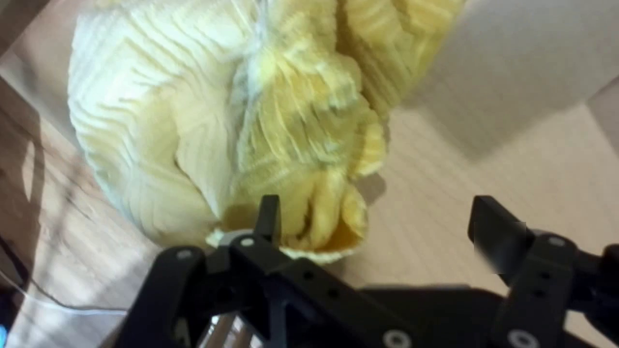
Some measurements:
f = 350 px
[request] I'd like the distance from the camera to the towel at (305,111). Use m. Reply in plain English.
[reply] From where the picture was taken, the towel at (305,111) is about 0.190 metres away.
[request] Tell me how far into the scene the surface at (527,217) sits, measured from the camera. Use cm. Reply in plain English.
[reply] The depth of the surface at (527,217) is 26.3 centimetres.
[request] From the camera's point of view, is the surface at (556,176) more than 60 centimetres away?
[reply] no
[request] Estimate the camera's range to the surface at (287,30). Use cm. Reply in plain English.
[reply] The surface at (287,30) appears at a camera distance of 18.7 centimetres.
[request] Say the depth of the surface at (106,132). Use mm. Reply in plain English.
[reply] The surface at (106,132) is at a depth of 238 millimetres.
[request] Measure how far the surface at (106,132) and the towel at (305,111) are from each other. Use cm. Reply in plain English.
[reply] The actual distance between the surface at (106,132) and the towel at (305,111) is close to 14.2 centimetres.
